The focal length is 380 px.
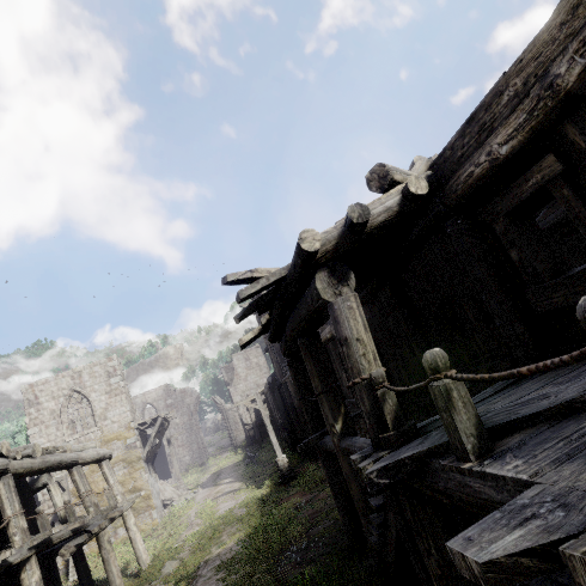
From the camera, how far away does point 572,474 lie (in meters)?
1.97

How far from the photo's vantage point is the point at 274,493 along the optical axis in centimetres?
1883

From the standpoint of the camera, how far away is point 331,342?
1338cm

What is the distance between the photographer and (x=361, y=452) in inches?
180

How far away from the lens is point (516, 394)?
410cm

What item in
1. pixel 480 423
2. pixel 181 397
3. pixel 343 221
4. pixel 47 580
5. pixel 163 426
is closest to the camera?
pixel 480 423

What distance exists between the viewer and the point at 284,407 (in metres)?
28.8

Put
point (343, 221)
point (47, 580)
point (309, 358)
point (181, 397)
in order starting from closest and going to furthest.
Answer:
point (343, 221), point (309, 358), point (47, 580), point (181, 397)

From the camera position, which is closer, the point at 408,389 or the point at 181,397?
the point at 408,389

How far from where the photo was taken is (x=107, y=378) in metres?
26.6

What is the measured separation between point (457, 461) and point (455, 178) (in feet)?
12.4

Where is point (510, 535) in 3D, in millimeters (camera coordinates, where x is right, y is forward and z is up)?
(945, 1748, -1052)

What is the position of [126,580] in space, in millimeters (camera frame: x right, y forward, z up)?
(-6519, 15324, -11176)

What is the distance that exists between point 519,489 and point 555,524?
2.08ft

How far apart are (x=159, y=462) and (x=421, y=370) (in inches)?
1855

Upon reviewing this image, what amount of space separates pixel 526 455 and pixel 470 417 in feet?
1.41

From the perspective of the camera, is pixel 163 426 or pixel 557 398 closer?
pixel 557 398

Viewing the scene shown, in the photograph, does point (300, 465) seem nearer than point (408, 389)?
No

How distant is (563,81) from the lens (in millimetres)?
3402

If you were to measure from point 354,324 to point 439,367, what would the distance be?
1.87 m

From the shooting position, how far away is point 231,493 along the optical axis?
2349 cm

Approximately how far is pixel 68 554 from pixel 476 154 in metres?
14.4

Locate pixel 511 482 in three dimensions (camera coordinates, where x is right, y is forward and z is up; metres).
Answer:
(1.24, 2.26, -1.07)
